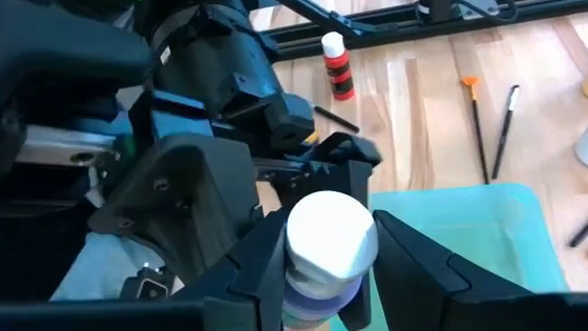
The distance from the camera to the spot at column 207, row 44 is 15.0 centimetres.
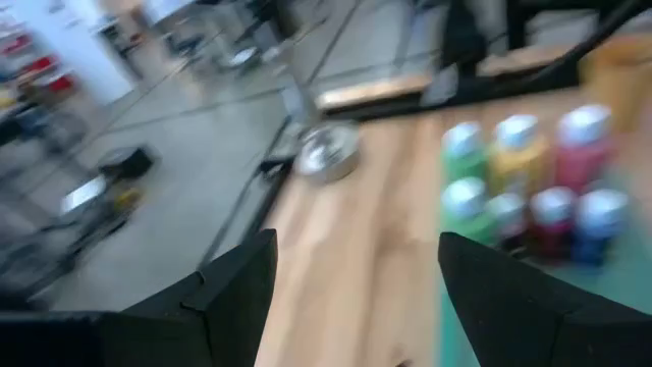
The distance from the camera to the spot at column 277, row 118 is 296.7 centimetres.
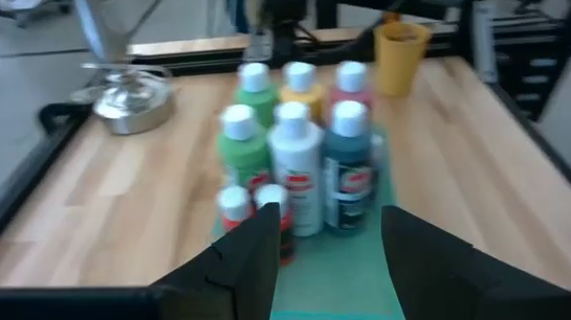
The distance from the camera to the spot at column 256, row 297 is 7.5 centimetres.
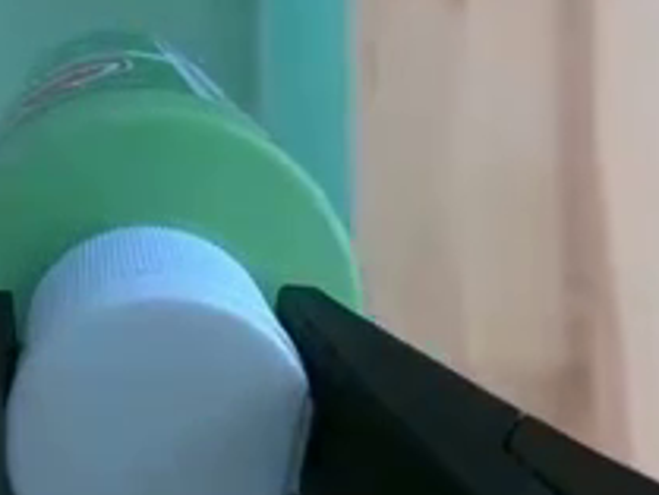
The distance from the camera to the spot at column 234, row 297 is 9.1 centimetres.
